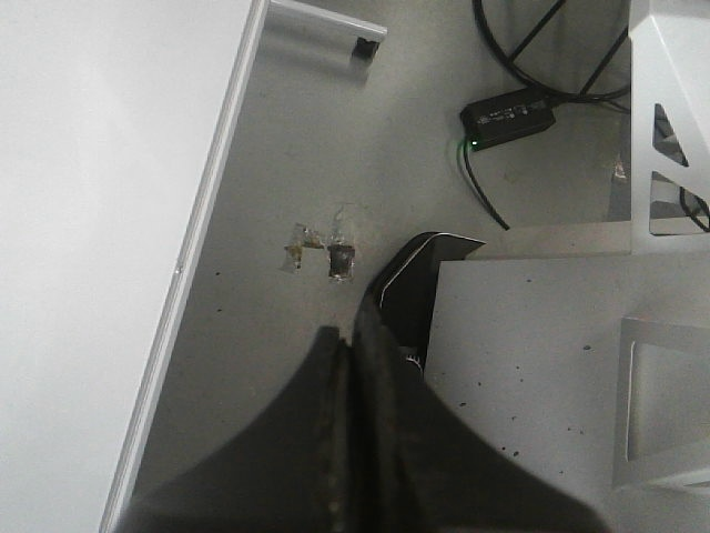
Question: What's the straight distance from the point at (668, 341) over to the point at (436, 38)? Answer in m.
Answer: approximately 0.955 m

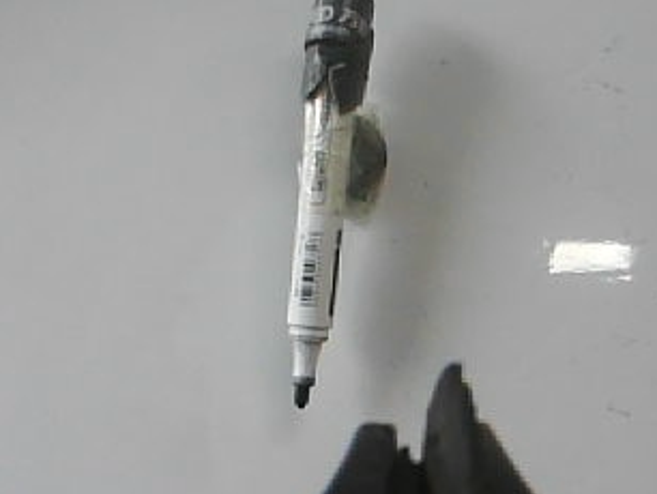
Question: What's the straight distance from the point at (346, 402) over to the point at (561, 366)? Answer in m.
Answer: approximately 0.073 m

